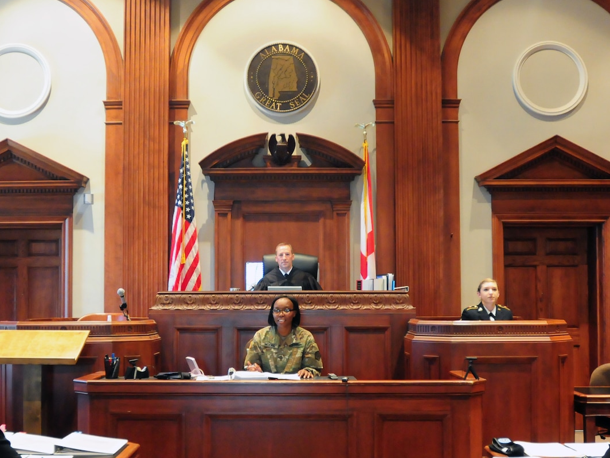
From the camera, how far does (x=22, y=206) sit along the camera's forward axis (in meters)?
9.13

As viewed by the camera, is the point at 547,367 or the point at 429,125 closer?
the point at 547,367

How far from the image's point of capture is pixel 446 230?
9082 mm

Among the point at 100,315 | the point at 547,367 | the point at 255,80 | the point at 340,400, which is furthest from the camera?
the point at 255,80

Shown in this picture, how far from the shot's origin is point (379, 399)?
15.8 feet

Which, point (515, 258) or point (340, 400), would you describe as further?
point (515, 258)

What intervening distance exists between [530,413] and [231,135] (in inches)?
203

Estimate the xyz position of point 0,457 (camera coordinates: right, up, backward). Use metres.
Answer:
(-1.17, -0.87, -2.75)

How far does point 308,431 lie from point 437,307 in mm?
4380

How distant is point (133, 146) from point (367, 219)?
3.05 meters

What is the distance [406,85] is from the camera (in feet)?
29.9

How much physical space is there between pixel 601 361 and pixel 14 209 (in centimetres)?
761

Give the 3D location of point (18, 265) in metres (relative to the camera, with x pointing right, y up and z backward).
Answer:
(-3.73, -0.47, -9.36)

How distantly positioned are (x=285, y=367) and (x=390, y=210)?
3.92 meters

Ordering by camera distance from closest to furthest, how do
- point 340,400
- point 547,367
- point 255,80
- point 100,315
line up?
point 340,400 < point 547,367 < point 100,315 < point 255,80

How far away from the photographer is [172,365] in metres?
6.38

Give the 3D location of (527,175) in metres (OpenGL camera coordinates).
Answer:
(2.80, 0.67, -9.20)

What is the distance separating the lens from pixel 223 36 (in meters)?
9.31

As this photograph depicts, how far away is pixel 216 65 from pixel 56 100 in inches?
82.5

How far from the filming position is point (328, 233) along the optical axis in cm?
916

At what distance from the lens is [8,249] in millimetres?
9387

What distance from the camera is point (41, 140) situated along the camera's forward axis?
9147mm

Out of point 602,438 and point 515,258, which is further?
point 515,258
